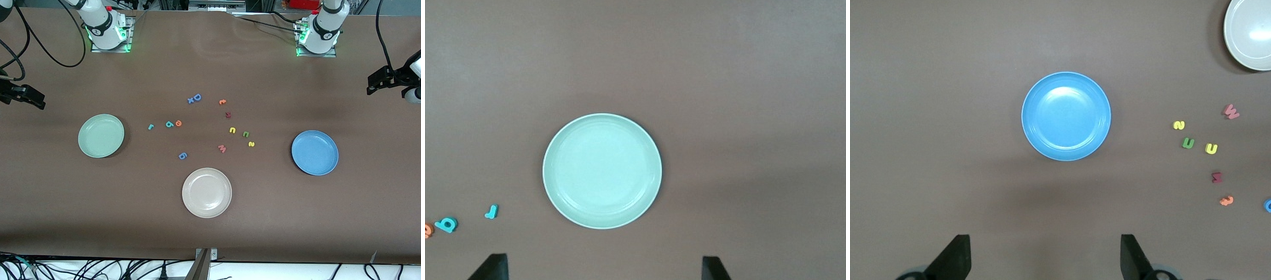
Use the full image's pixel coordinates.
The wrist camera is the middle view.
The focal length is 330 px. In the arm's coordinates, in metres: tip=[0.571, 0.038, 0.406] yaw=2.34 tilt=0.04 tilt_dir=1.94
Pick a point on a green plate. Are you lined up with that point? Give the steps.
Green plate: pixel (602, 171)
Going straight down, the gripper lands at: (613, 147)
Gap right in the picture ≈ -0.019 m
Gap up in the picture ≈ -0.041 m
Picture right, in the arm's axes = (cos(yaw), sin(yaw)) = (cos(2.34), sin(2.34)) = (-0.696, 0.718)
Picture up, in the arm's axes = (-sin(yaw), cos(yaw)) = (-0.718, -0.696)
Move = gap right × picture right + gap up × picture up = -0.019 × (-0.696, 0.718) + (-0.041) × (-0.718, -0.696) = (0.043, 0.015) m
New position = tip + move = (0.571, 0.038) + (0.043, 0.015) = (0.614, 0.053) m
Length of the move = √(0.043² + 0.015²) = 0.046 m
Lined up (within 0.02 m)? 0.046 ≥ 0.02, so no
